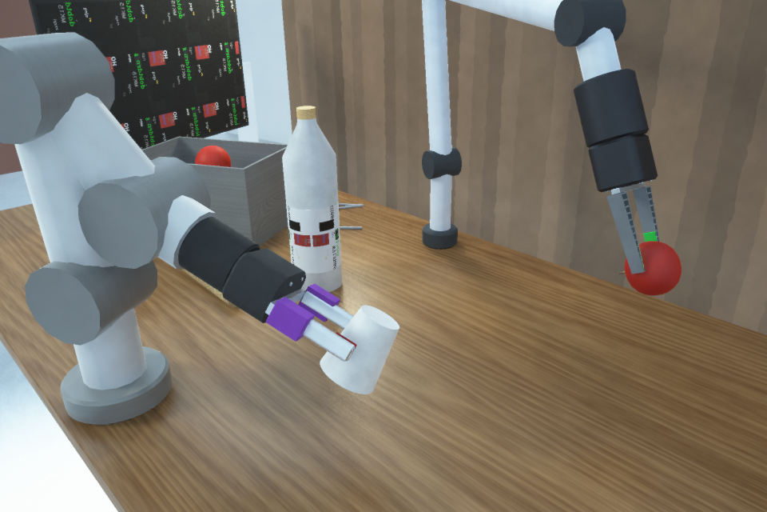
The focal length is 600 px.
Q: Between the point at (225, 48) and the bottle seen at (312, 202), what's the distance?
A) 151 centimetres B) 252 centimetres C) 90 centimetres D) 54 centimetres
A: C
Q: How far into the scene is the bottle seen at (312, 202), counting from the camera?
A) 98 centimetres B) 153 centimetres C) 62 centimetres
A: A
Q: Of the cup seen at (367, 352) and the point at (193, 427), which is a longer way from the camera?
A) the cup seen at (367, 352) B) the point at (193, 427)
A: B
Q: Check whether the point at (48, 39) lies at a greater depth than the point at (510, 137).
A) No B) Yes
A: A
